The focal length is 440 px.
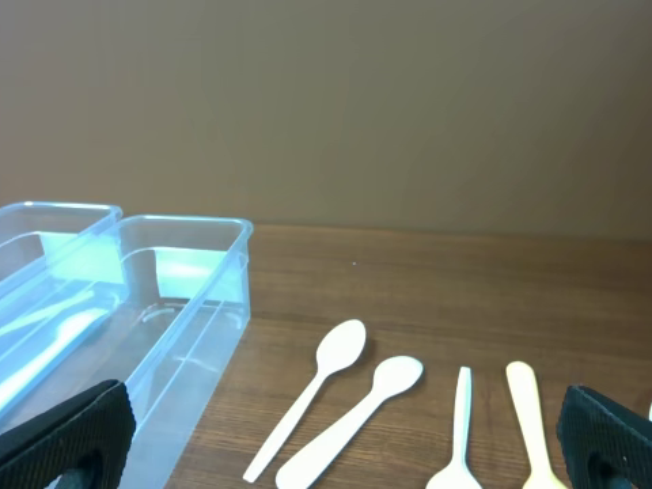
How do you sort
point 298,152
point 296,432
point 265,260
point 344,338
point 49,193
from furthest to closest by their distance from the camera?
point 49,193 → point 298,152 → point 265,260 → point 344,338 → point 296,432

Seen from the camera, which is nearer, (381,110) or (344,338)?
(344,338)

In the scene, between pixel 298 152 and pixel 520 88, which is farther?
pixel 298 152

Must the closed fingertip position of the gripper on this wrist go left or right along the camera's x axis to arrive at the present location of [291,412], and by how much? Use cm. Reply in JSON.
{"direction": "left", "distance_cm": 3.0}

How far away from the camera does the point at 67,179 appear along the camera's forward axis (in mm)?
688

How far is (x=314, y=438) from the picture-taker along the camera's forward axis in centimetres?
31.1

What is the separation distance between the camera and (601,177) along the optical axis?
55.3cm

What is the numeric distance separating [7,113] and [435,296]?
65.4 cm

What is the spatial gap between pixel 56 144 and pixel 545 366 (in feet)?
2.303

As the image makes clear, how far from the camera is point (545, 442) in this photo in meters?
0.299

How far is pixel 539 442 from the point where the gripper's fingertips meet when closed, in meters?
0.270

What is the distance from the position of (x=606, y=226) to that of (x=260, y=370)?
502 millimetres

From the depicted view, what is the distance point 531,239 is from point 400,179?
0.650ft

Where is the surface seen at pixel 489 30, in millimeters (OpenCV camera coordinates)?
(189, -247, 497)

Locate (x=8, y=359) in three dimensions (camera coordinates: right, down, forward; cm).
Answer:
(-27.6, 10.0, 39.4)

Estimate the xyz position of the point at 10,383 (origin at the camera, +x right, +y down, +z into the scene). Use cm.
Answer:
(-25.3, 11.2, 36.3)

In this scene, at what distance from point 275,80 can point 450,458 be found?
472mm

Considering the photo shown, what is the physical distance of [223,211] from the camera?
0.669 meters

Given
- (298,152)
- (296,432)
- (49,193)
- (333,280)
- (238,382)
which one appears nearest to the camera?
(296,432)

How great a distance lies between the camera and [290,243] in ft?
1.955

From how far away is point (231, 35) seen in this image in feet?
1.803

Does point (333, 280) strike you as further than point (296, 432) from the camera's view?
Yes

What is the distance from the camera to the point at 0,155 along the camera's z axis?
688mm

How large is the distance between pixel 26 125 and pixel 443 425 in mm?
693

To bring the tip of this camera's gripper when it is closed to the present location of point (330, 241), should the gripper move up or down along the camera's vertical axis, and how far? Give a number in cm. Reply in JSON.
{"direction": "up", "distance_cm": 3.9}

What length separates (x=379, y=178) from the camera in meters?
0.604

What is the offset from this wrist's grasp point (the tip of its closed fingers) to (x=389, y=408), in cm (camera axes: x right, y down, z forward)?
(4.4, 9.0, 23.8)
